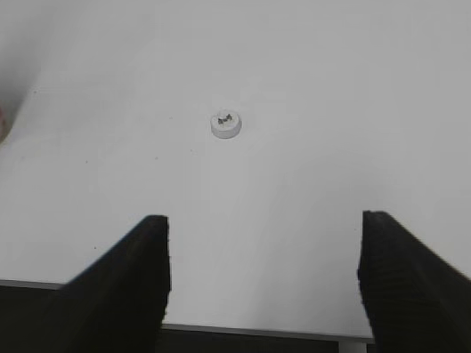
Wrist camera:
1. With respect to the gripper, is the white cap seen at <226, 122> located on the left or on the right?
left
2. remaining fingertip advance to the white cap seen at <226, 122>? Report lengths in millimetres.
297 millimeters
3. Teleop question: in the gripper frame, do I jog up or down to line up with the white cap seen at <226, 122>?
down
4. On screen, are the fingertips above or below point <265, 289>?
above
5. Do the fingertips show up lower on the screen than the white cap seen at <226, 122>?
yes
